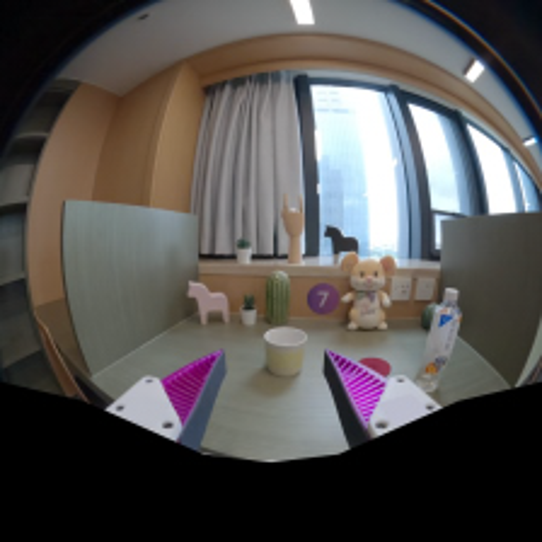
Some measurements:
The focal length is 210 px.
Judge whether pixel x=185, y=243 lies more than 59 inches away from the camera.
no

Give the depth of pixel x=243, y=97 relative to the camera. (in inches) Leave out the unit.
40

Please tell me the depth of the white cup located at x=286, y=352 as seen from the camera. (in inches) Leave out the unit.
16

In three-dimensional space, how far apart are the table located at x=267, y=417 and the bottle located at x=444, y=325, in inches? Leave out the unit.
14

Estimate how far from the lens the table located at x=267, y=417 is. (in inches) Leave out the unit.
12

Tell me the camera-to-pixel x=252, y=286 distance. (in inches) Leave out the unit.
32

